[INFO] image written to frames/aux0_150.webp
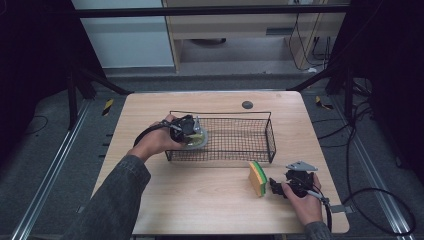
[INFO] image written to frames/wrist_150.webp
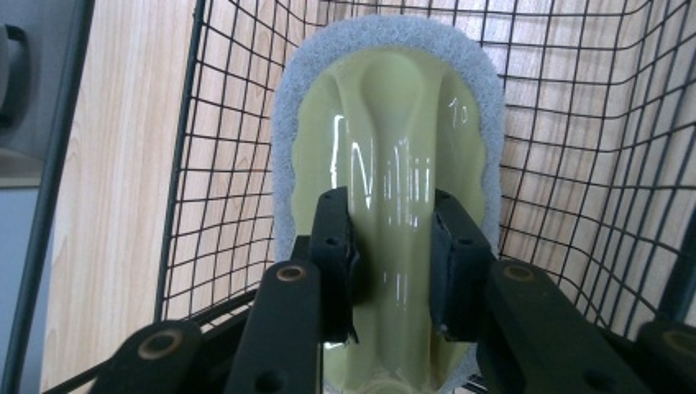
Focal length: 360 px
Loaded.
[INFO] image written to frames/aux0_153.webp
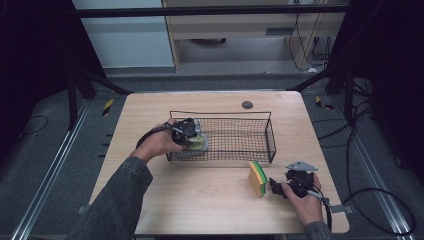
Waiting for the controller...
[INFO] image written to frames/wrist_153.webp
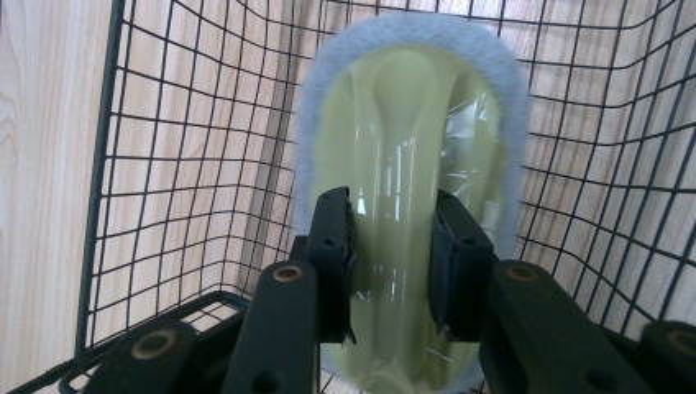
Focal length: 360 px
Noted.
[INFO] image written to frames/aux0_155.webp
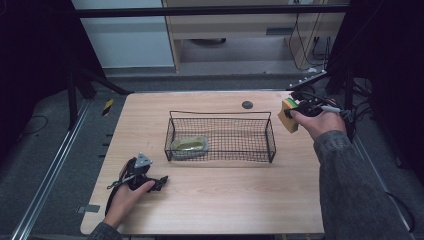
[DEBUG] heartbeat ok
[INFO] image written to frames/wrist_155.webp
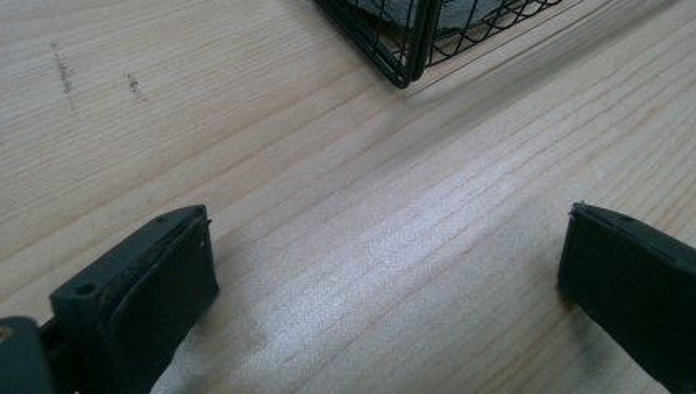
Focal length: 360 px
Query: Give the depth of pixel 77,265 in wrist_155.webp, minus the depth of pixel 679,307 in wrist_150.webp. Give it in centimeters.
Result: 4.2
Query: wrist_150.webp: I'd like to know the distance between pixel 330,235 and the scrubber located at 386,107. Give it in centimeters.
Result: 3.4
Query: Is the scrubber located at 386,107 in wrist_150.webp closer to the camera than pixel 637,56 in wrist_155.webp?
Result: yes
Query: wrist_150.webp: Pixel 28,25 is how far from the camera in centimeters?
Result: 129.1
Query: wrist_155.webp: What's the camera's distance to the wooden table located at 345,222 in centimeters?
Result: 10.4
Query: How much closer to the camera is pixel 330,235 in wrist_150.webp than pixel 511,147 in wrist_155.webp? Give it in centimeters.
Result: 3.6
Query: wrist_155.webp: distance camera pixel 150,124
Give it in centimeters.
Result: 12.1
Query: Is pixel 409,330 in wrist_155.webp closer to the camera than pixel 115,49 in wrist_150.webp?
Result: yes
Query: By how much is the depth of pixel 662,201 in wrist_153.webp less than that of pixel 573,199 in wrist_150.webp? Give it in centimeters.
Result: 2.5
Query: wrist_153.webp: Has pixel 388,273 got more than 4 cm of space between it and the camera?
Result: yes
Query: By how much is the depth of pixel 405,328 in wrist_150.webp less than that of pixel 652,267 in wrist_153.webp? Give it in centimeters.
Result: 3.9
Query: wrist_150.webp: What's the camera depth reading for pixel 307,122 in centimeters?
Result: 10.1
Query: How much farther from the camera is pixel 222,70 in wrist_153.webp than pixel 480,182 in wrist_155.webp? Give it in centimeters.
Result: 7.0
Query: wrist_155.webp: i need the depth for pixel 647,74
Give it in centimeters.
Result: 12.9
